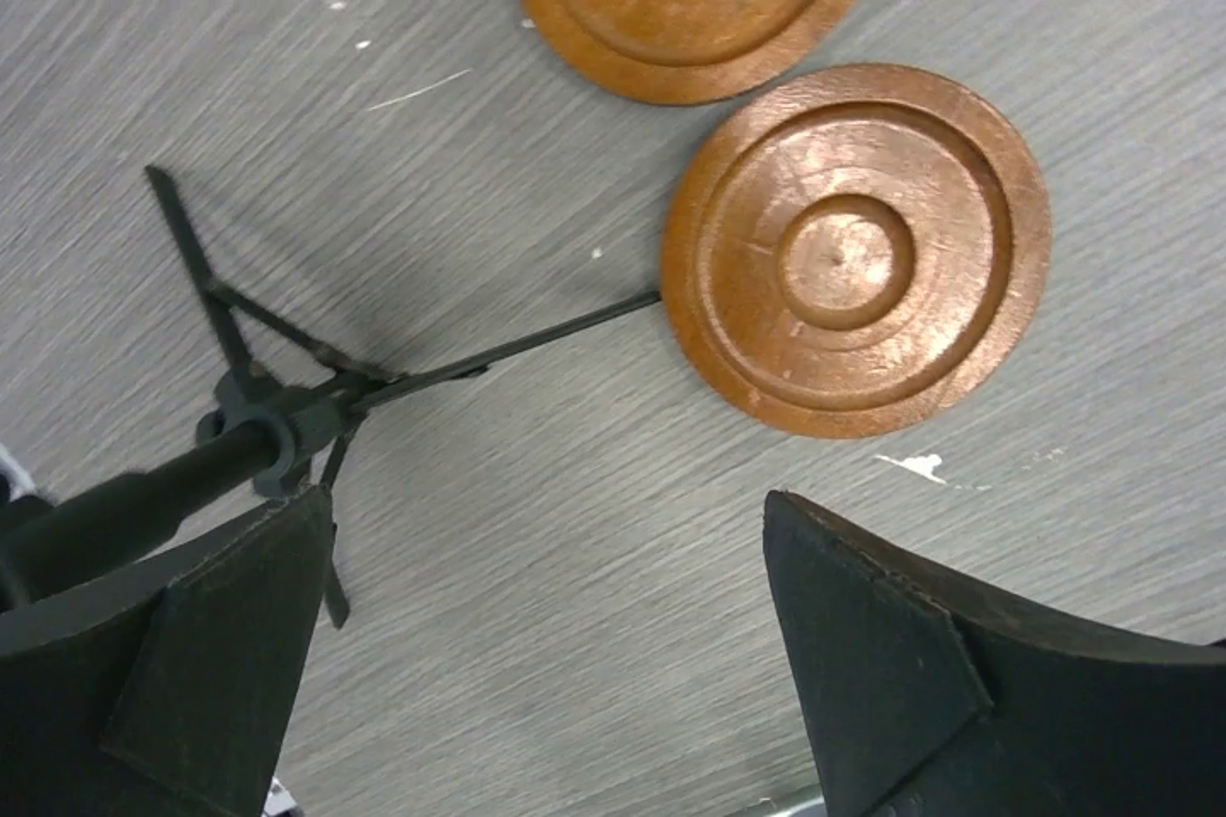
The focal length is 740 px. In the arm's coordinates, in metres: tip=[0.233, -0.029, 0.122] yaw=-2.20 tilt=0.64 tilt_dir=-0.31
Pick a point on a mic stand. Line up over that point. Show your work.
Mic stand: pixel (280, 417)
Where the gripper would land: (624, 379)
Error right in the picture ≈ -0.088 m
Error up in the picture ≈ 0.000 m
Picture right, in the arm's axes = (cos(yaw), sin(yaw)) = (cos(-2.20), sin(-2.20)) = (-0.589, -0.808)
Picture up, in the arm's axes = (-sin(yaw), cos(yaw)) = (0.808, -0.589)
Move = error right * picture right + error up * picture up = -0.088 * (-0.589, -0.808) + 0.000 * (0.808, -0.589) = (0.052, 0.071) m
New position = tip + move = (0.233, -0.029) + (0.052, 0.071) = (0.285, 0.042) m
Distance to move = sqrt(0.052^2 + 0.071^2) = 0.088 m
Lined up before the move (within 0.02 m)? 0.088 >= 0.02, so no
